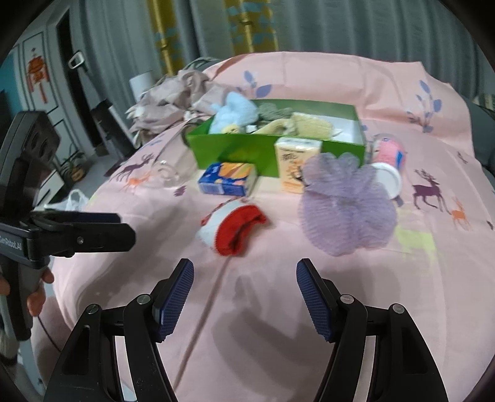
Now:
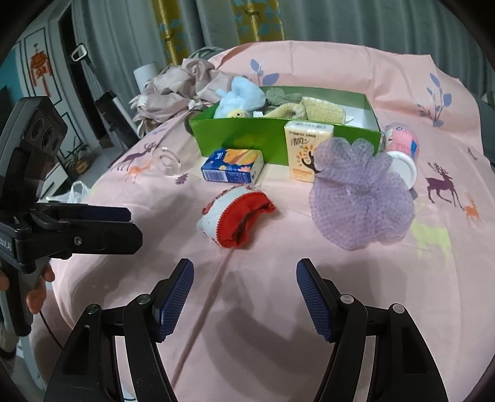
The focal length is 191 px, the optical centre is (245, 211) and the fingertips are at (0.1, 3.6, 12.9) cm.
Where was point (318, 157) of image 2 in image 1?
[306, 172]
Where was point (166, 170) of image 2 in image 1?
[165, 182]
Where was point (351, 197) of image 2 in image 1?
[336, 208]
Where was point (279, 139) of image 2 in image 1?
[271, 153]
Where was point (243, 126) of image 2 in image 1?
[237, 141]
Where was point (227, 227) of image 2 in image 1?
[224, 237]
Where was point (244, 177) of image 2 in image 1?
[239, 191]
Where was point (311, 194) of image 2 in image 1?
[300, 206]
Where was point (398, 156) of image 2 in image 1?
[383, 167]
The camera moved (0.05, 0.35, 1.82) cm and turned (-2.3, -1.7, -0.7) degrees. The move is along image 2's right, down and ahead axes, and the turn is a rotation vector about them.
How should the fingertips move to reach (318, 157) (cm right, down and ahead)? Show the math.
Same point in image 1: (306, 172)
Lens distortion: small
Corrected for the turn = (306, 172) rotated by (2.3, 1.7, 0.7) degrees = (313, 164)
Parallax in y = 164 - 157 = 7 px, too small to triangulate
Depth ≈ 16.3 cm
Right of the camera ≈ 6.7 cm
Down from the camera ≈ -5.1 cm
Offset = (right, down, depth) - fingertips = (6.7, -5.1, 16.3) - (0.1, 3.6, 12.9) = (6.6, -8.7, 3.4) cm
Between the fingers? no
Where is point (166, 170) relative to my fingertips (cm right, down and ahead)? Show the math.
Same point in image 1: (165, 182)
Lens distortion: small
Corrected for the turn = (165, 182) rotated by (2.3, 1.7, 0.7) degrees = (171, 174)
Parallax in x = 171 - 166 = 5 px, too small to triangulate
Depth ≈ 28.6 cm
Right of the camera ≈ -12.8 cm
Down from the camera ≈ -6.7 cm
Offset = (right, down, depth) - fingertips = (-12.8, -6.7, 28.6) - (0.1, 3.6, 12.9) = (-12.9, -10.3, 15.7) cm
Between the fingers? no
